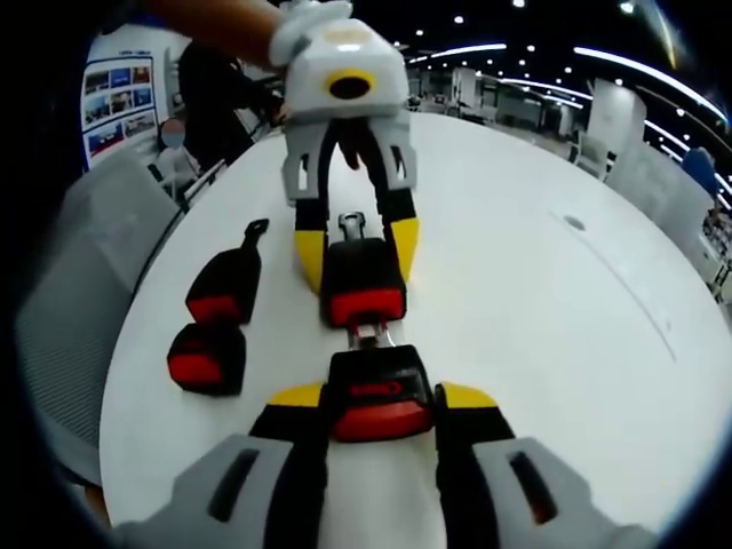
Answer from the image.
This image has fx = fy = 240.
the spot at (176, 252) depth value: 23.5 centimetres
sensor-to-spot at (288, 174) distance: 14.9 centimetres
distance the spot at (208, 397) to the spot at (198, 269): 15.0 centimetres
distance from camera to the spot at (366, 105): 11.8 centimetres
